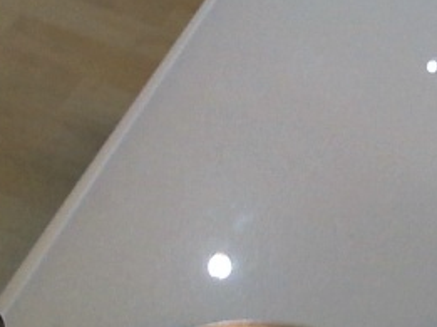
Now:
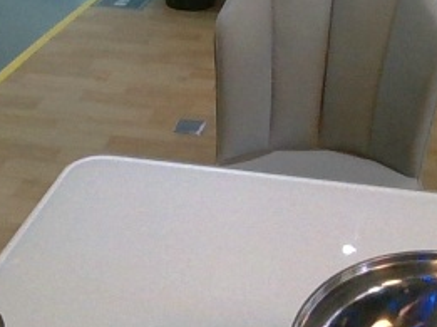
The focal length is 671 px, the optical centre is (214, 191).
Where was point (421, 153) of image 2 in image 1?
out of view
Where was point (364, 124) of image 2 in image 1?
out of view
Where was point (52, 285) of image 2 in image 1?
[243, 109]
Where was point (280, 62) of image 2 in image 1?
out of view
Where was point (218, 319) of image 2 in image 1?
out of view
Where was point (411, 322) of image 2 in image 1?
out of view
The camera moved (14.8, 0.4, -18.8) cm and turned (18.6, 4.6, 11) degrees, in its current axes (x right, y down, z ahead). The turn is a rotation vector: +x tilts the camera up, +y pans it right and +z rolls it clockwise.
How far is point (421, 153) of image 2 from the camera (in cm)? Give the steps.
In image 1: out of view, so can't triangulate
Estimated depth: about 141.3 cm
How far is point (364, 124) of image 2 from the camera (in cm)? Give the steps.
In image 1: out of view, so can't triangulate
Estimated depth: about 148.6 cm
